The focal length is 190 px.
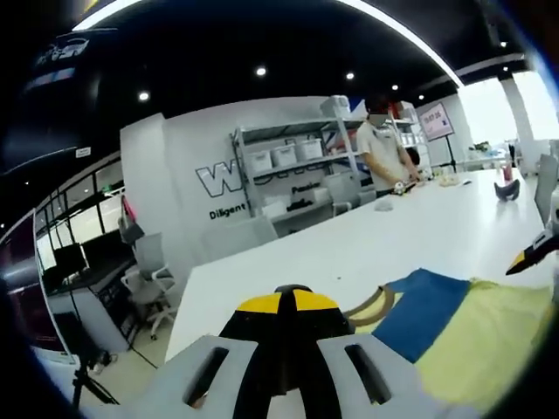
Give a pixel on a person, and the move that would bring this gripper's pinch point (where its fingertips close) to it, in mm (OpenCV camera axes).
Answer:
(382, 157), offset (872, -506, 1303)

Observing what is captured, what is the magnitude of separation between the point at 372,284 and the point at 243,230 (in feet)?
2.748

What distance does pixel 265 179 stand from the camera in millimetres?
2775

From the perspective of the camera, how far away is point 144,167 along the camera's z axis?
1.932 metres

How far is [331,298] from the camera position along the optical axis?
0.386m

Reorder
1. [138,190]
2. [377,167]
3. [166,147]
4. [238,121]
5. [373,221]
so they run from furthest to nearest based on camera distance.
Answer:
[238,121] > [166,147] > [138,190] > [377,167] > [373,221]

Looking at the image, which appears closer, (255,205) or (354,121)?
(255,205)

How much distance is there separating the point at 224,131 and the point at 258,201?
4.437ft

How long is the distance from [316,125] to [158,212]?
261.5cm

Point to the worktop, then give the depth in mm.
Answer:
[349,252], 595 mm

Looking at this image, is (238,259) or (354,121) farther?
(354,121)

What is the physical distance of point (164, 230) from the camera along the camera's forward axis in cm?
203.4

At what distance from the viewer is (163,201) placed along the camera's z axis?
2.051 metres

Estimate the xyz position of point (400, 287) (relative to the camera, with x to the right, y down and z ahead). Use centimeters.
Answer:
(25.3, 17.0, 31.7)

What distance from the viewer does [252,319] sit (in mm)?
74

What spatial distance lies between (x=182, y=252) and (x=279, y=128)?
211.8 centimetres

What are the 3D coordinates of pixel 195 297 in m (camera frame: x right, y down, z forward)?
(-0.305, 0.304, 0.537)

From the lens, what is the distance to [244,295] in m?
0.499

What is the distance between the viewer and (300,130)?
2.771m

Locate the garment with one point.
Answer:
[454, 336]
